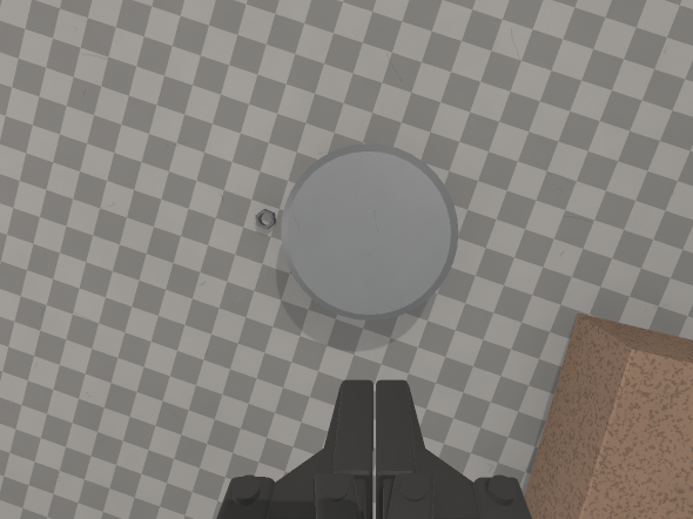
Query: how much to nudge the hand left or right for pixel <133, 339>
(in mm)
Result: left 141
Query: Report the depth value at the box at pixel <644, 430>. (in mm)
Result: 182
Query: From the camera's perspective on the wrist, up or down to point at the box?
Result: down
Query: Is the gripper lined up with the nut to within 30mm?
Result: no
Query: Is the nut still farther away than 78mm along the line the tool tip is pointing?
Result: yes
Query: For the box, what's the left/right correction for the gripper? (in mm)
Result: right 114
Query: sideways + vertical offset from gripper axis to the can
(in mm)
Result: left 3, up 3
